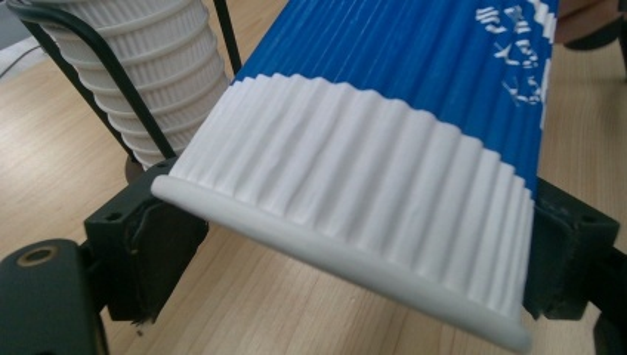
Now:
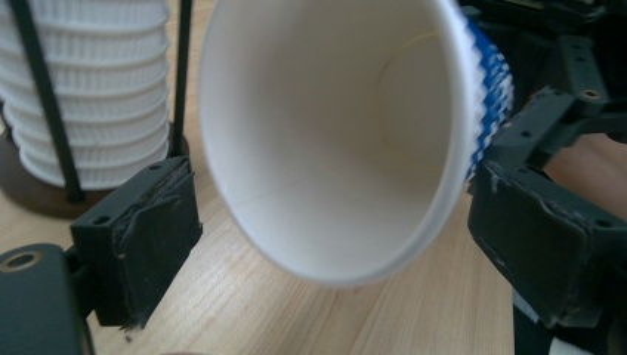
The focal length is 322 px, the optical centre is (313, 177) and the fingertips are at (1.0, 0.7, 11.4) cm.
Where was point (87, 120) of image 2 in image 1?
[169, 106]
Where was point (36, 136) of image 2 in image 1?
[138, 133]
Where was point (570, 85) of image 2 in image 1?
out of view
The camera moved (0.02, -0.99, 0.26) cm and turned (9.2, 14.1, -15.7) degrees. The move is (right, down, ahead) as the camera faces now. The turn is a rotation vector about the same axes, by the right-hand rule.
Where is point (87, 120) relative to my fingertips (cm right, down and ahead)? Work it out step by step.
Match in image 1: (169, 106)
Lens distortion: small
Without the rotation = (169, 106) rotated by (-9.2, -14.1, 15.7) degrees = (90, 100)
Shift in y = 100 - 120 = -20 px
Pixels from centre = 100 - 177 = -77 px
Depth = (focal length * move down - pixels from centre * move ahead) / shift = (322 * (-0.99) - (-77) * 0.26) / (-20) = (-318.78 - (-20.02)) / (-20) = -298.76 / (-20) = 14.9 cm
Right of the camera = (x - centre x) * depth / focal length = (87 - 313) * 14.9 / 322 = -10.5 cm
Down from the camera = (y - centre y) * depth / focal length = (120 - 177) * 14.9 / 322 = -2.6 cm
Offset = (right, down, depth) - fingertips = (-10.5, -2.6, 14.9) - (1.0, 0.7, 11.4) = (-11.5, -3.3, 3.5) cm
Would the fingertips close on that exact spot? no
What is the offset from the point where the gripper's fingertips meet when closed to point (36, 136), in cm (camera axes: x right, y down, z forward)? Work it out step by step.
Match in image 1: (138, 133)
Lens distortion: small
Without the rotation = (138, 133) rotated by (-9.2, -14.1, 15.7) degrees = (40, 117)
Shift in y = 117 - 136 = -19 px
Pixels from centre = 117 - 177 = -60 px
Depth = (focal length * move down - pixels from centre * move ahead) / shift = (322 * (-0.99) - (-60) * 0.26) / (-19) = (-318.78 - (-15.6)) / (-19) = -303.18 / (-19) = 16.0 cm
Right of the camera = (x - centre x) * depth / focal length = (36 - 313) * 16.0 / 322 = -13.8 cm
Down from the camera = (y - centre y) * depth / focal length = (136 - 177) * 16.0 / 322 = -2.0 cm
Offset = (right, down, depth) - fingertips = (-13.8, -2.0, 16.0) - (1.0, 0.7, 11.4) = (-14.8, -2.7, 4.6) cm
Would the fingertips close on that exact spot? no
